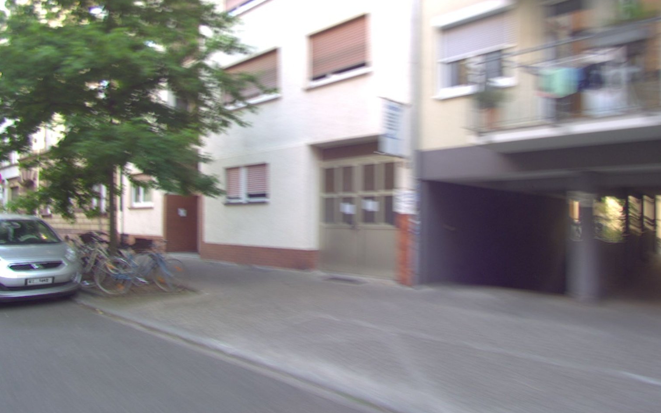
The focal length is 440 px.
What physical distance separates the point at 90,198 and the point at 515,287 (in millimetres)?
11912

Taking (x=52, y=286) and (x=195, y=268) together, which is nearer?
(x=52, y=286)

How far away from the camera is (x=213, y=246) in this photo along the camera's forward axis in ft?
44.4

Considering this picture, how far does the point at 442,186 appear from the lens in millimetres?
9326

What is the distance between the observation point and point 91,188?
11.8 m

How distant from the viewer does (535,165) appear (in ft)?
24.0

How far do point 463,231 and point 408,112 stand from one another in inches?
120

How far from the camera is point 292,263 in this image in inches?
439

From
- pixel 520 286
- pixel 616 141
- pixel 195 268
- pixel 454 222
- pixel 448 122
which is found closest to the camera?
pixel 616 141

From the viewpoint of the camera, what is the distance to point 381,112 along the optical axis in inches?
370

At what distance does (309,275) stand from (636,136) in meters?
6.97

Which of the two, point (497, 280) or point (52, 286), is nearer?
point (52, 286)

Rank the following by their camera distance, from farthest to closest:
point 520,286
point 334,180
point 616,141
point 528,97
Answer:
point 520,286, point 334,180, point 528,97, point 616,141

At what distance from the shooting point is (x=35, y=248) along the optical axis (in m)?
7.78

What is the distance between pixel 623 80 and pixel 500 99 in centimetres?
166

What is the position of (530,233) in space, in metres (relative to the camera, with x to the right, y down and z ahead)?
(6.23, 0.81, 13.66)

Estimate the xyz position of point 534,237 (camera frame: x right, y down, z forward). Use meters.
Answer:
(6.54, 0.98, 14.01)

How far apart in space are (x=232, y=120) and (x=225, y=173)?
157 centimetres

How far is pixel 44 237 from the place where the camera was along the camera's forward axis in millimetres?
8339

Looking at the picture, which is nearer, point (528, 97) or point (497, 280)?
point (528, 97)

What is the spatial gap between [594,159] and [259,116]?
829cm

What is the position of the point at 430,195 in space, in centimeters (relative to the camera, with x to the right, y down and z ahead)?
(205, -22, 890)

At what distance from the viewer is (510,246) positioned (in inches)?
487
